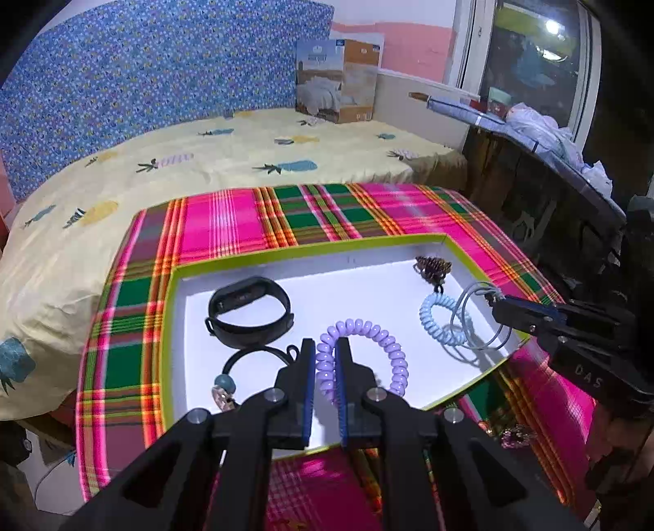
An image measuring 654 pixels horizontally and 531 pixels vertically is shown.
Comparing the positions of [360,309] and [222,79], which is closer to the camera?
[360,309]

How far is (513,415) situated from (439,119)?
54.31 inches

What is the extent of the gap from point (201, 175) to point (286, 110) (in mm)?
1065

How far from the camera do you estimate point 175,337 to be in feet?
0.50

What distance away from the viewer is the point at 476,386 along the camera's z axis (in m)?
0.17

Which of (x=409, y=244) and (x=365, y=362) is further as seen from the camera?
(x=409, y=244)

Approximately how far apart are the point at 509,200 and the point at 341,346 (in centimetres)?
140.4

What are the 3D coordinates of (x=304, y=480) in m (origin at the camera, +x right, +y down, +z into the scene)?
(-0.011, 0.117, 0.113)

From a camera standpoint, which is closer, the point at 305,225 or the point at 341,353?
the point at 341,353

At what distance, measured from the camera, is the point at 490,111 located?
1.751 feet

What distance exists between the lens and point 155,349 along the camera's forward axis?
15.7 centimetres

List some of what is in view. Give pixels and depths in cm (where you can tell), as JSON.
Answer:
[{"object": "thin black cord bracelet", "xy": [249, 356]}, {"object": "black band", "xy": [249, 312]}, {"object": "purple coil bracelet", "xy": [377, 347]}, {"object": "pale blue coil", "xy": [439, 316], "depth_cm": 21.3}, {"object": "white tray", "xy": [261, 261], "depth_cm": 20.4}]

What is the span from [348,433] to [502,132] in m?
0.64

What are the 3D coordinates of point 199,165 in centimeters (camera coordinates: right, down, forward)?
(-35.2, -32.7, 59.9)

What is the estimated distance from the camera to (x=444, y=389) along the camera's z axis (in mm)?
162

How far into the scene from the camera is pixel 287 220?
29.4 centimetres

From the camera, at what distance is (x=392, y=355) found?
0.13 meters

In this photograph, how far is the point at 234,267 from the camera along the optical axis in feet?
0.65
